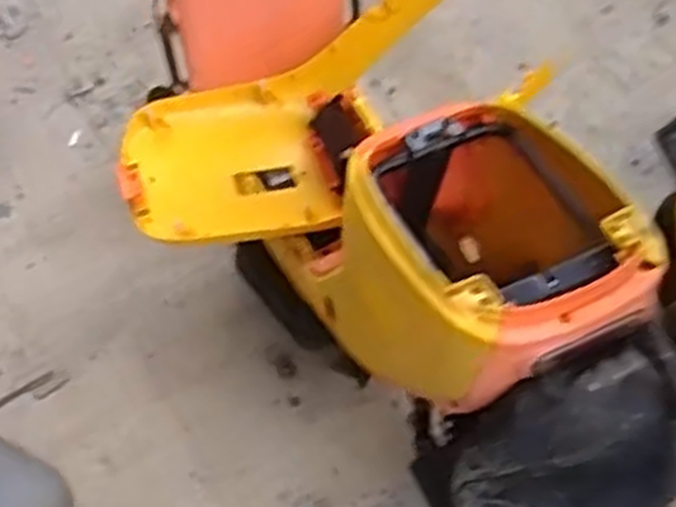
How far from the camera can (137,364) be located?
1.59 metres

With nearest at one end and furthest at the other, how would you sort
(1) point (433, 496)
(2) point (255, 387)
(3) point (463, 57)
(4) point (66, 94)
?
1. (1) point (433, 496)
2. (2) point (255, 387)
3. (4) point (66, 94)
4. (3) point (463, 57)

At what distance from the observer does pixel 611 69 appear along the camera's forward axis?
2248mm

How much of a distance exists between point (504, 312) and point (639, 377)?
0.17 meters

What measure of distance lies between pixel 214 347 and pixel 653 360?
0.81m

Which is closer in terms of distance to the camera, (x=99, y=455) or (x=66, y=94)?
(x=99, y=455)

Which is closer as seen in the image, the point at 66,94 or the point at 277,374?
the point at 277,374

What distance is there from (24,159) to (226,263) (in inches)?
19.66

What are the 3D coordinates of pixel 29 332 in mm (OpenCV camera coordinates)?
(-549, 141, 1607)

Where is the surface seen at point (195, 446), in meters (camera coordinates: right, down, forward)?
(-0.235, 0.321, 1.513)

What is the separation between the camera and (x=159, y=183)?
149.7cm

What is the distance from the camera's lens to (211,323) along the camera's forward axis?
5.412 feet

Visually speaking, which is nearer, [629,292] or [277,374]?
[629,292]

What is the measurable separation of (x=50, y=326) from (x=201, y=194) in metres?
0.39

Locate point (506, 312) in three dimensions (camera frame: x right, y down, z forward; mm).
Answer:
(172, 61, 979)

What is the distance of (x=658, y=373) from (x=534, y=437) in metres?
0.15

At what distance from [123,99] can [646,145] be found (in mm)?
1150

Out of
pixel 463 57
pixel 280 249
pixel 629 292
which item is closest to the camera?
pixel 629 292

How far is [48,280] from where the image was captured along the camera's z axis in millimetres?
1690

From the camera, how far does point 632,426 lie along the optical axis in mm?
1026

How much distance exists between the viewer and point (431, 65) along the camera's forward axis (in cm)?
217.8

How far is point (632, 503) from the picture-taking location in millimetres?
1029

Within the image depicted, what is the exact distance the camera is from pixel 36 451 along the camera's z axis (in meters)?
1.48
